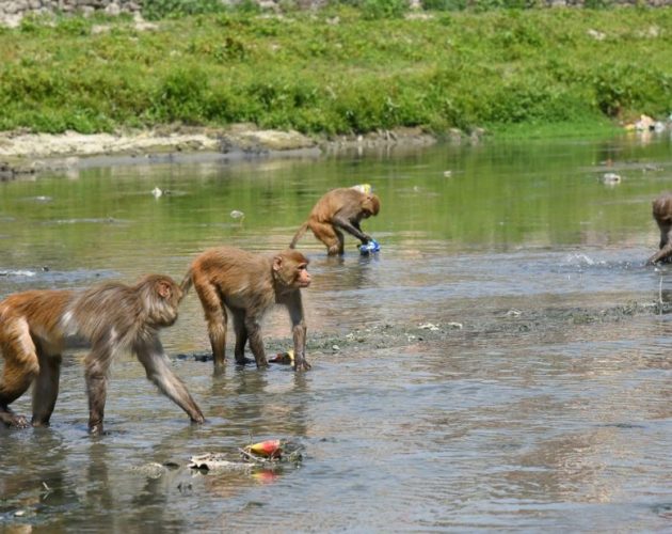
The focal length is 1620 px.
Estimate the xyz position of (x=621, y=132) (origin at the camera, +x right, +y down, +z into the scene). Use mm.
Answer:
(6792, -3187, 38625)

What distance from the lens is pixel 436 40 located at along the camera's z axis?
43438mm

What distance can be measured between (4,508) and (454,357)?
4.52 m

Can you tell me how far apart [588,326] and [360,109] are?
2285 cm

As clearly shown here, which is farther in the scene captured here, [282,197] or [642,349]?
[282,197]

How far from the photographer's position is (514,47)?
1738 inches

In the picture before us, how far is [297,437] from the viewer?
9469 millimetres

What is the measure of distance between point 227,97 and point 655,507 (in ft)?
87.7

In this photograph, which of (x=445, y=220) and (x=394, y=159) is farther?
(x=394, y=159)

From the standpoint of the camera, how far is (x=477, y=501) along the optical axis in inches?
315

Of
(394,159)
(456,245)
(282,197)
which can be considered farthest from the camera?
(394,159)

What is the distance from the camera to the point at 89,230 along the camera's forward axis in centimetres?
2072

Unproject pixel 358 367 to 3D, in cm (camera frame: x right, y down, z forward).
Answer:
(16, 72, 1152)

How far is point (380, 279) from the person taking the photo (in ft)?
52.7

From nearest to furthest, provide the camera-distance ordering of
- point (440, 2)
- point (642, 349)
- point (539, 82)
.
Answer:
point (642, 349)
point (539, 82)
point (440, 2)

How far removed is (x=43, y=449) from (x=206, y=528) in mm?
1975

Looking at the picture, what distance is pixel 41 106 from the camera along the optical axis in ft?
105

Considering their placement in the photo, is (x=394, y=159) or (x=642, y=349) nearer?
(x=642, y=349)

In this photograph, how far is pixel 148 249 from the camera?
60.6 feet

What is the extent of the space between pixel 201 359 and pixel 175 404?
187cm

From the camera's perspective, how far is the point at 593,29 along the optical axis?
159 feet

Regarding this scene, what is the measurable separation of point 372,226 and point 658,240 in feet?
14.2

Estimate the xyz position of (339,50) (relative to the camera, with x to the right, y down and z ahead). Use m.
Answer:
(0.09, -5.32, 40.00)
